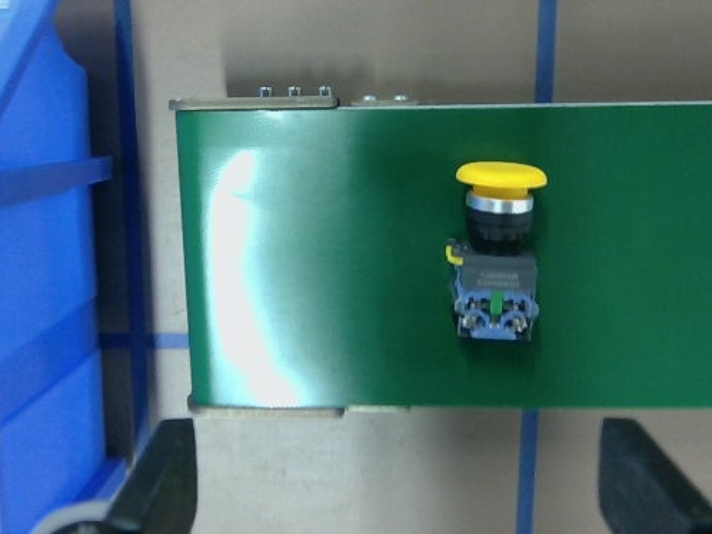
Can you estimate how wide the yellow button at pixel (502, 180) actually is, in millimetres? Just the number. 17
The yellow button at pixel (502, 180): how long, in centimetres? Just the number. 4.0
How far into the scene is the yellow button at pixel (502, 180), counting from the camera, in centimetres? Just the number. 30.3
